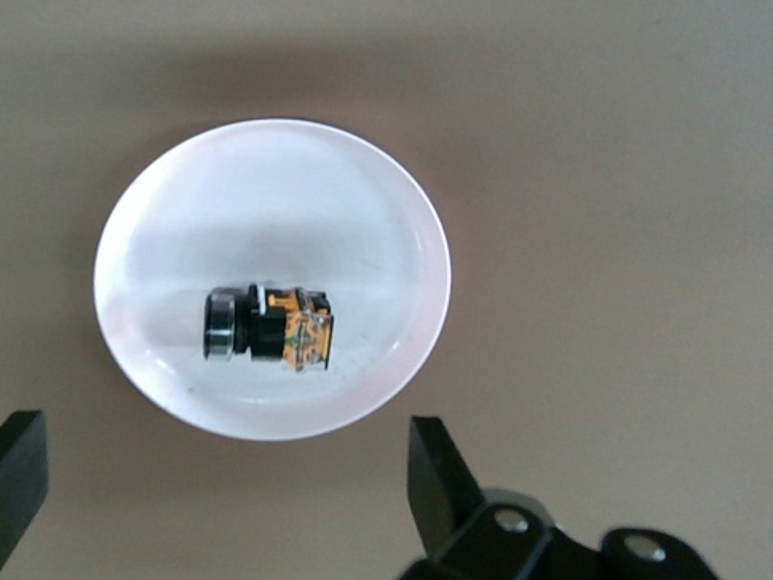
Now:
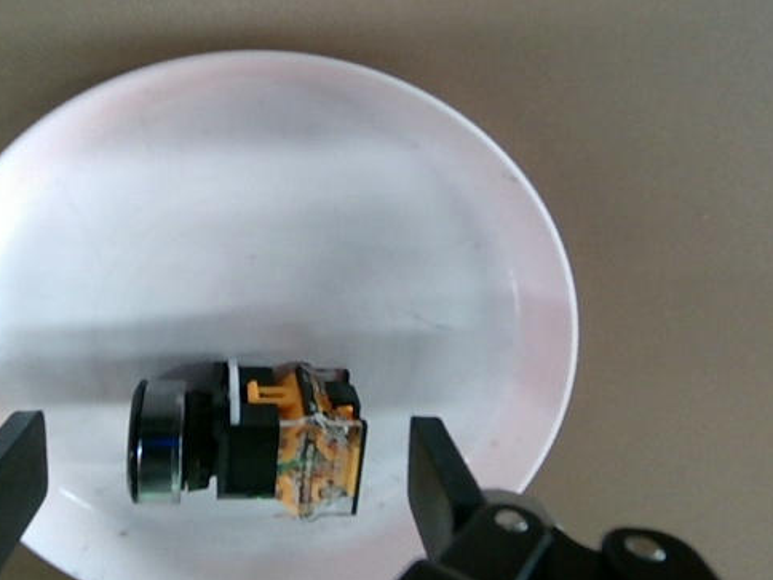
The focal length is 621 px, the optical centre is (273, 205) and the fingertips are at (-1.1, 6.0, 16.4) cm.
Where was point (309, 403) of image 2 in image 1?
[302, 306]
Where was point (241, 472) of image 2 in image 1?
[265, 342]
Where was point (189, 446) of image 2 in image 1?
[237, 328]
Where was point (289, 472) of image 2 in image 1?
[291, 343]
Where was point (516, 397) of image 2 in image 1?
[421, 310]
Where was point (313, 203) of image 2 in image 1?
[305, 198]
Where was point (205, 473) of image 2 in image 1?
[245, 342]
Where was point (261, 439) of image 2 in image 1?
[276, 324]
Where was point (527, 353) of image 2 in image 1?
[426, 285]
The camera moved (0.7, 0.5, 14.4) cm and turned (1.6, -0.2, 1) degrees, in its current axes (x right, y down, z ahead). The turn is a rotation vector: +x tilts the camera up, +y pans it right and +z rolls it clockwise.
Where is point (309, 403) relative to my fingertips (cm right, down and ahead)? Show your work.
Same point in image 1: (302, 306)
Lens distortion: small
Without the rotation = (302, 306) rotated by (-1.6, 0.2, -1) degrees = (306, 323)
Parallax in y = 323 - 403 = -80 px
Pixels from centre = 323 - 205 = 118 px
Depth = (focal length * move down - pixels from centre * move ahead) / parallax = (621 * 0.5 - 118 * 14.4) / (-80) = (310.5 - 1699.2) / (-80) = -1388.7 / (-80) = 17.4 cm
Right of the camera = (x - centre x) * depth / focal length = (309 - 273) * 17.4 / 621 = 1.0 cm
Down from the camera = (y - centre y) * depth / focal length = (403 - 205) * 17.4 / 621 = 5.5 cm
Offset = (right, down, depth) - fingertips = (1.0, 5.5, 17.4) - (-1.1, 6.0, 16.4) = (2.1, -0.5, 1.0) cm
Between the fingers? maybe
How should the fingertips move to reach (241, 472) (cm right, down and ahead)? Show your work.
Same point in image 1: (265, 342)
Lens distortion: small
Without the rotation = (265, 342) rotated by (-1.6, 0.2, -1) degrees = (270, 360)
Parallax in y = 360 - 472 = -112 px
Pixels from centre = 360 - 205 = 155 px
Depth = (focal length * move down - pixels from centre * move ahead) / parallax = (621 * 0.5 - 155 * 14.4) / (-112) = (310.5 - 2232) / (-112) = -1921.5 / (-112) = 17.2 cm
Right of the camera = (x - centre x) * depth / focal length = (241 - 273) * 17.2 / 621 = -0.9 cm
Down from the camera = (y - centre y) * depth / focal length = (472 - 205) * 17.2 / 621 = 7.4 cm
Offset = (right, down, depth) - fingertips = (-0.9, 7.4, 17.2) - (-1.1, 6.0, 16.4) = (0.2, 1.4, 0.8) cm
Between the fingers? maybe
